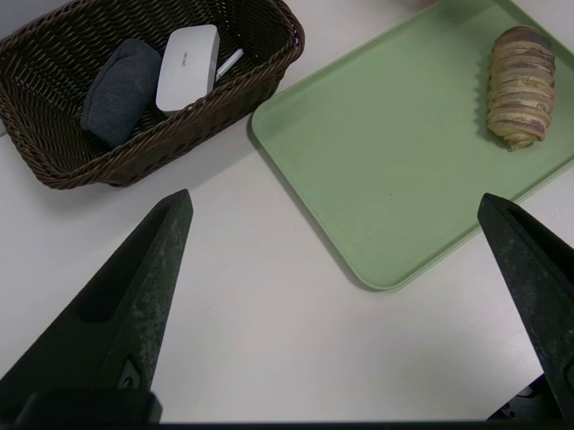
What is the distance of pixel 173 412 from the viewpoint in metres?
0.377

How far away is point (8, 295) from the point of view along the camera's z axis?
1.435ft

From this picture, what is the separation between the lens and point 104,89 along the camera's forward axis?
0.435 metres

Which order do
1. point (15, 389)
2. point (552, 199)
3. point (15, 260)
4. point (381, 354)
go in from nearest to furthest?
point (15, 389), point (381, 354), point (552, 199), point (15, 260)

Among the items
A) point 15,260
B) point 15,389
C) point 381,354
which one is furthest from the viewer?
point 15,260

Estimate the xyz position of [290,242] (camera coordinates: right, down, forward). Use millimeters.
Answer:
(4, 30, 423)

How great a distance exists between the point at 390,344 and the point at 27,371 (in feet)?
1.173

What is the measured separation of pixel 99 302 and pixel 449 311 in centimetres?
37.0

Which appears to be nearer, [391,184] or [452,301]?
[452,301]

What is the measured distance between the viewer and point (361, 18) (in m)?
0.515

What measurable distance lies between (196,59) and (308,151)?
0.166 meters

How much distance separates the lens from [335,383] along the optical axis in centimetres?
37.0

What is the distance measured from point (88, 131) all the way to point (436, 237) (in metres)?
0.395

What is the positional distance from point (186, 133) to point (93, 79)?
0.162 metres

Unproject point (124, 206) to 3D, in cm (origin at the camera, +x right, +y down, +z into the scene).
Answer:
(-18.9, -0.9, 46.0)

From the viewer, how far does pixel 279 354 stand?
15.15 inches

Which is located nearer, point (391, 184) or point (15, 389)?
point (15, 389)

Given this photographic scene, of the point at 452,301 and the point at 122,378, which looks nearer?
the point at 122,378

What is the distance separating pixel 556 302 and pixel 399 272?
1.061 feet

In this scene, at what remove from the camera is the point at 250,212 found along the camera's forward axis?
440mm

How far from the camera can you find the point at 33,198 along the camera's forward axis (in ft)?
1.563

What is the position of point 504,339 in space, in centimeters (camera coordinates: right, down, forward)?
(21.3, 12.2, 36.5)

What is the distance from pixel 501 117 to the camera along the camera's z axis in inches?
16.13
